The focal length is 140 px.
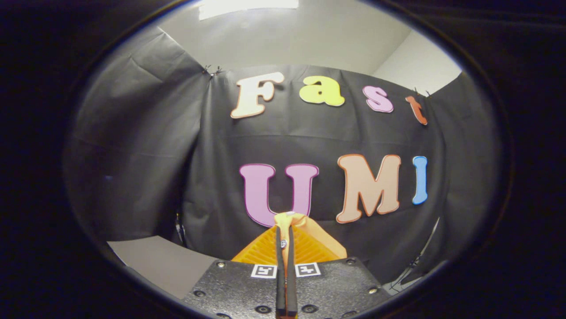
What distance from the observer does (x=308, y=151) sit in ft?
1.814

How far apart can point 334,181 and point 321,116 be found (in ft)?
1.061

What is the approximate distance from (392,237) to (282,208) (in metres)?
0.587

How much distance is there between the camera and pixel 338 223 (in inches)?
19.59

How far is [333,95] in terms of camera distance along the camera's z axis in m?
0.614

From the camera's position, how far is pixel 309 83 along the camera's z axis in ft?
2.094

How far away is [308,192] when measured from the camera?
0.514 m

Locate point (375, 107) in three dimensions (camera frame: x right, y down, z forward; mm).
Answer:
(469, -349, 595)

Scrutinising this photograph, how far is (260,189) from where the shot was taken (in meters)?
0.554

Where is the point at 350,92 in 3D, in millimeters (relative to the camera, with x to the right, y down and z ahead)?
(339, -442, 618)

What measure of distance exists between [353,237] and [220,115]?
0.894m

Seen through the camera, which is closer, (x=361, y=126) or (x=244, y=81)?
(x=361, y=126)

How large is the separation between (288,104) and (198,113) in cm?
47.1

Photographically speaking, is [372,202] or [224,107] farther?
[224,107]

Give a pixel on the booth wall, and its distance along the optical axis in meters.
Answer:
(309,133), 0.572 meters

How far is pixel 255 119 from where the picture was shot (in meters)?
0.609

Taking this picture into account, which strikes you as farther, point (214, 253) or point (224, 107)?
point (224, 107)

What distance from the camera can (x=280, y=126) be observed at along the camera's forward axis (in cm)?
58.9
